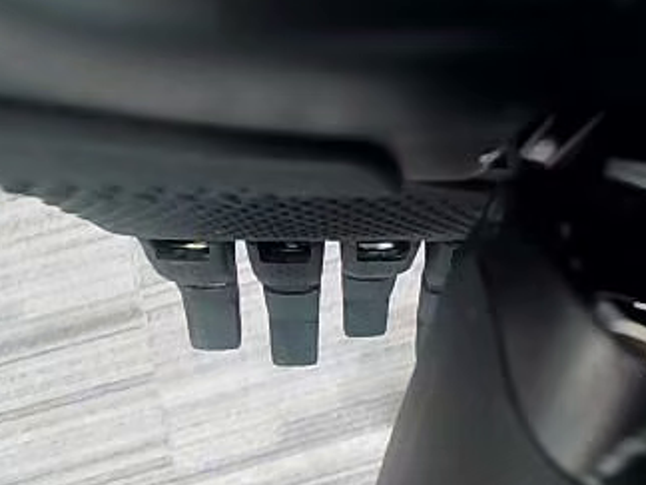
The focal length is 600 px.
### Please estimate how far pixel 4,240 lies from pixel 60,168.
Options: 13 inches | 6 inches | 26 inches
26 inches

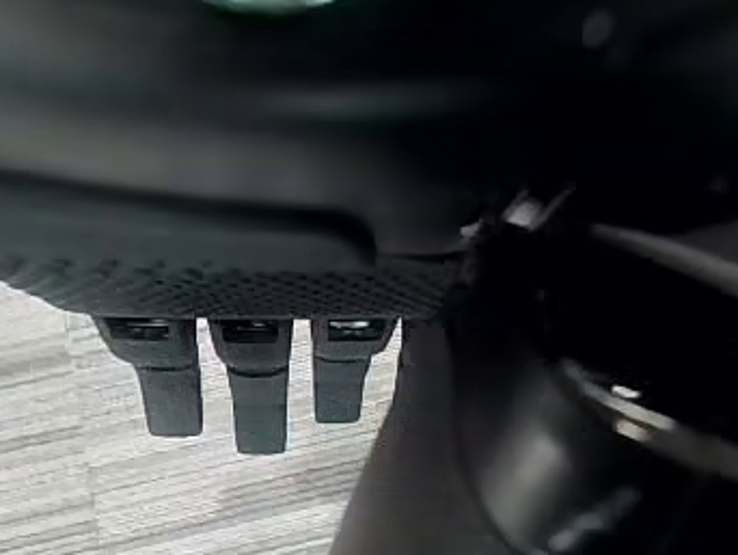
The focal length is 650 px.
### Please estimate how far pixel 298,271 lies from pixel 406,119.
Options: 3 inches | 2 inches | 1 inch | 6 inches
1 inch

